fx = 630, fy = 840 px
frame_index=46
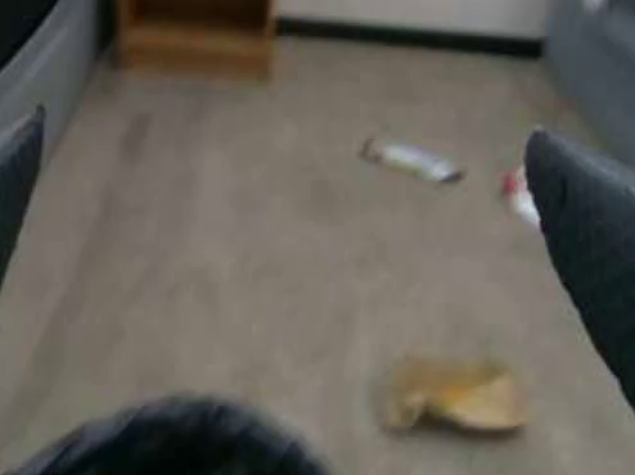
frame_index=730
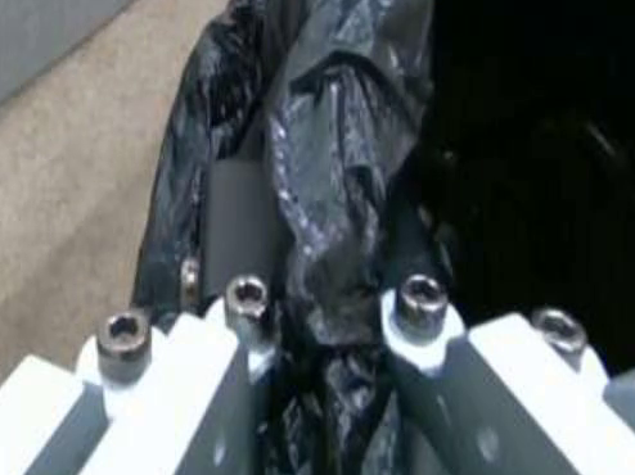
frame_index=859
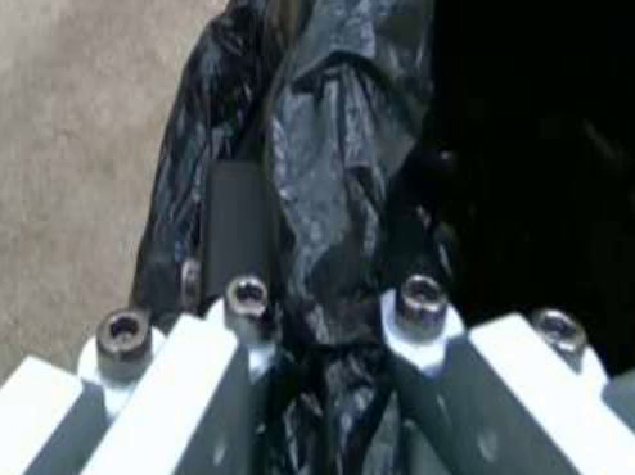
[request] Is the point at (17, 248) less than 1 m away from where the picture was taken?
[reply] yes
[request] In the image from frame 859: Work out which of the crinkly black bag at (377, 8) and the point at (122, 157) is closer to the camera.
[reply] the crinkly black bag at (377, 8)
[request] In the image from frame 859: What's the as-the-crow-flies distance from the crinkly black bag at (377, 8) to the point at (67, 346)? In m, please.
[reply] approx. 0.38 m
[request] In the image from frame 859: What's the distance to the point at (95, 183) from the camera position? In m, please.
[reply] approx. 0.50 m
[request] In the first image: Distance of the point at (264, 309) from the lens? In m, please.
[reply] approx. 0.98 m
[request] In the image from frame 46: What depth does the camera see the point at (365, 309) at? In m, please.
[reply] approx. 1.02 m
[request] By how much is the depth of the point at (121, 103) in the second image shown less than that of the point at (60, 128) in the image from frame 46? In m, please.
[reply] 0.56 m
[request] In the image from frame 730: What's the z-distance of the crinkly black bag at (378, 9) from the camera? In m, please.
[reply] approx. 0.12 m
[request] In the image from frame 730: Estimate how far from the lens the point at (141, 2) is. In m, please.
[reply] approx. 0.77 m
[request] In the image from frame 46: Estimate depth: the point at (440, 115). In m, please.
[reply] approx. 1.59 m
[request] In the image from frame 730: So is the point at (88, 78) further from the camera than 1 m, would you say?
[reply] no
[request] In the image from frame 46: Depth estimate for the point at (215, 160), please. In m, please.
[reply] approx. 1.29 m
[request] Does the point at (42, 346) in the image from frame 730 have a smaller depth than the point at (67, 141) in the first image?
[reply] yes
